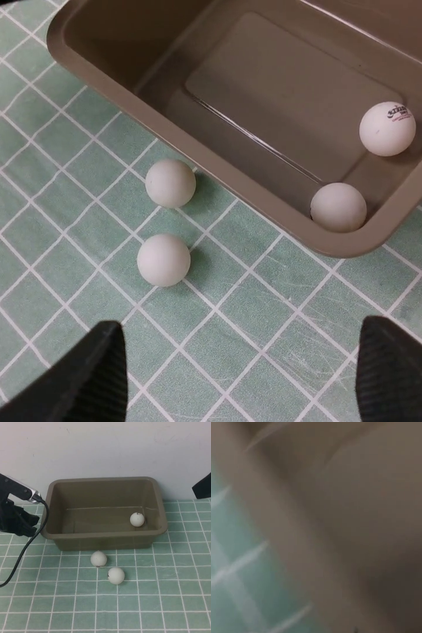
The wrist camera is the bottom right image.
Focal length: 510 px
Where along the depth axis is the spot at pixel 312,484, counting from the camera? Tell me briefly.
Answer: Approximately 246mm.
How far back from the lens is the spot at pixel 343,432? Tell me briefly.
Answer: It's about 258mm away.
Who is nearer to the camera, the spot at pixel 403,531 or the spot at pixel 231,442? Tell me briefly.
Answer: the spot at pixel 231,442
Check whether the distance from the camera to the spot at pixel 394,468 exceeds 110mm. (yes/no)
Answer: Yes
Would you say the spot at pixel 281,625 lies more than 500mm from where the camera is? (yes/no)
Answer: No
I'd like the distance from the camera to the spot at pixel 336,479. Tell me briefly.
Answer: Roughly 246mm from the viewpoint.
